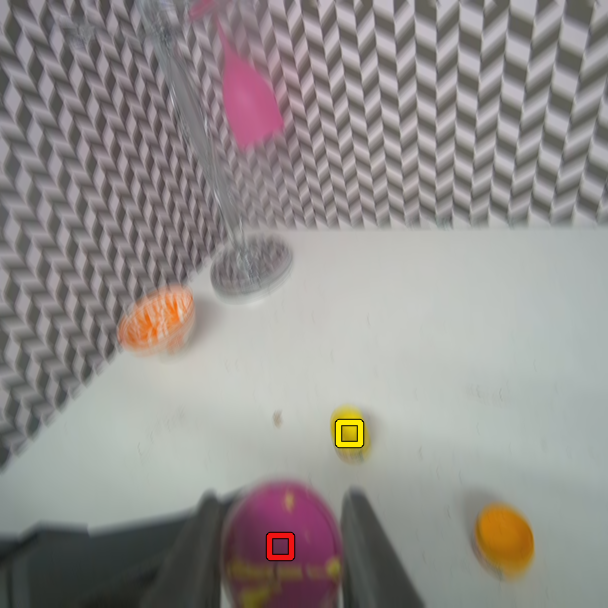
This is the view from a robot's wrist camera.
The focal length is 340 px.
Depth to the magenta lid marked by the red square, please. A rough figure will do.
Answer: 10 centimeters
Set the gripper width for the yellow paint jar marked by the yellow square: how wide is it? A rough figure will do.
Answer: 3 centimeters
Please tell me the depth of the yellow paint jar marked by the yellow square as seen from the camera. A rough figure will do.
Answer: 30 centimeters
